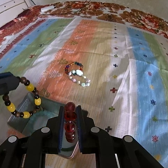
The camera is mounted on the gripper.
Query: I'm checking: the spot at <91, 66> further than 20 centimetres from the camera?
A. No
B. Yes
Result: B. Yes
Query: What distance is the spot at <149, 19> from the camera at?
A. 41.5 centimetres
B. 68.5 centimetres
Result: B. 68.5 centimetres
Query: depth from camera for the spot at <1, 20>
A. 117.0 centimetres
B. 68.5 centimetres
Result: B. 68.5 centimetres
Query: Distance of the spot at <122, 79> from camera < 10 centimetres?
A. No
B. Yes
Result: A. No
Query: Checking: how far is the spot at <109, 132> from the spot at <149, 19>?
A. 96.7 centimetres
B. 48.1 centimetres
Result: A. 96.7 centimetres
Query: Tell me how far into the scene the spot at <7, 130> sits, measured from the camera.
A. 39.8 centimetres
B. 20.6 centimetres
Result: B. 20.6 centimetres
